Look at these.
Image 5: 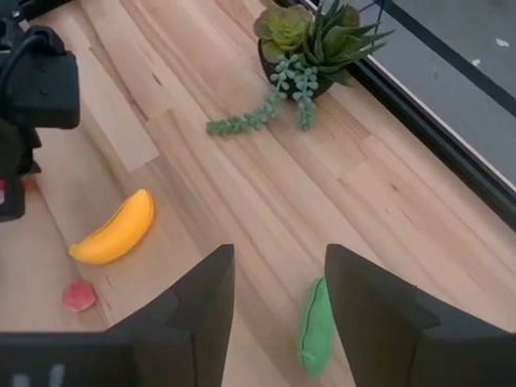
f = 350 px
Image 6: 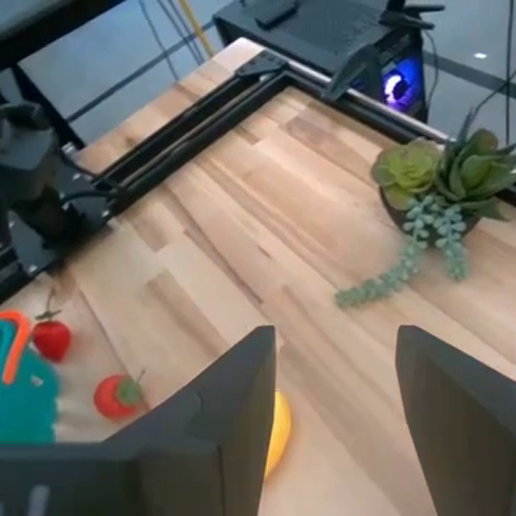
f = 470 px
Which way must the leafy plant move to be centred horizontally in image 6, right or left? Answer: Left.
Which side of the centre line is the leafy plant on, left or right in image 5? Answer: Right.
